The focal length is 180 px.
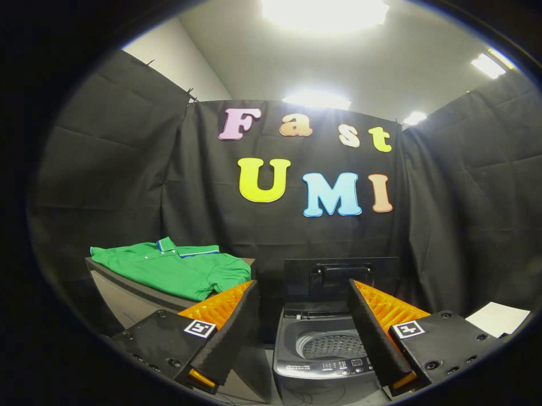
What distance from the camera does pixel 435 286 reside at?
588mm

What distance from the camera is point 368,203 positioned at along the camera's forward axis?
1015 millimetres

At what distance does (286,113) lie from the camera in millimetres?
1156

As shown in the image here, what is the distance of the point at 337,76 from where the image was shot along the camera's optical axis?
1438mm

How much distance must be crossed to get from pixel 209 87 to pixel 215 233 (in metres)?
1.49

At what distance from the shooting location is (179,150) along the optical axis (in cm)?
98.3

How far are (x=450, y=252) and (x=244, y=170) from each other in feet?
4.38

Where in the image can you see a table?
(123,293)

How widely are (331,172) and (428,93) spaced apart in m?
1.92

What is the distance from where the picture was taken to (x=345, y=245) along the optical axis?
38.69 inches

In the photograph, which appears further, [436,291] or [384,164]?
[384,164]

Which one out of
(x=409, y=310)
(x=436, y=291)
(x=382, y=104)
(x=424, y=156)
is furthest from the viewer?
(x=382, y=104)

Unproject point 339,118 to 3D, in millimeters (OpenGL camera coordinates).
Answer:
(477, 742, -1153)

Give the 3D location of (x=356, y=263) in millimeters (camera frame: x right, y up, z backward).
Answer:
(234, -199, -445)

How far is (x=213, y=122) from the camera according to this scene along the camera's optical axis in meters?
1.06

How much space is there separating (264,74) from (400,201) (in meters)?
2.06

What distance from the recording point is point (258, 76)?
1.61 metres

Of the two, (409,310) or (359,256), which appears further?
(359,256)
